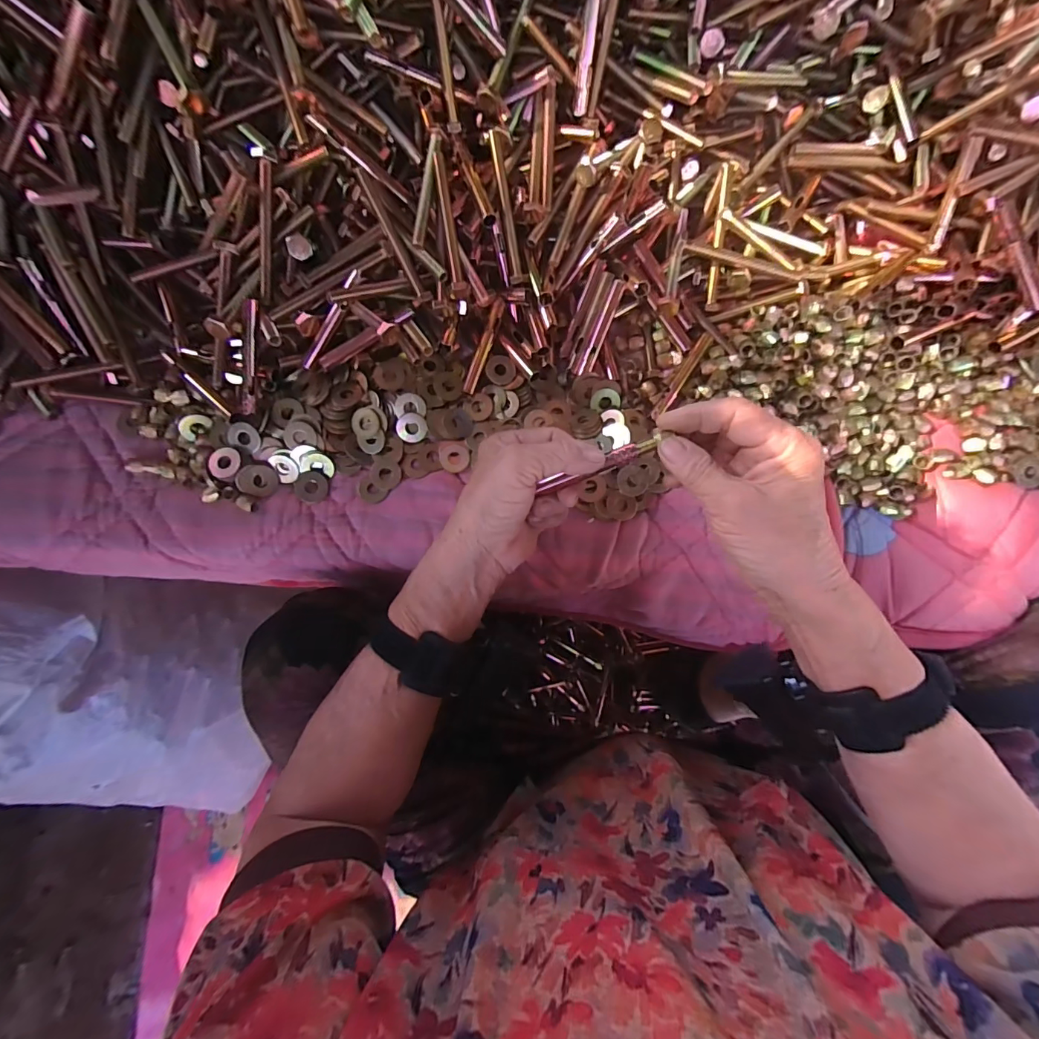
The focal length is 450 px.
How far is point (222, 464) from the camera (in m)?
0.34
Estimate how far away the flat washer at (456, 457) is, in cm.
36.8
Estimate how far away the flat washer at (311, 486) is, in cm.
36.1
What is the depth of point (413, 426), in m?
0.37
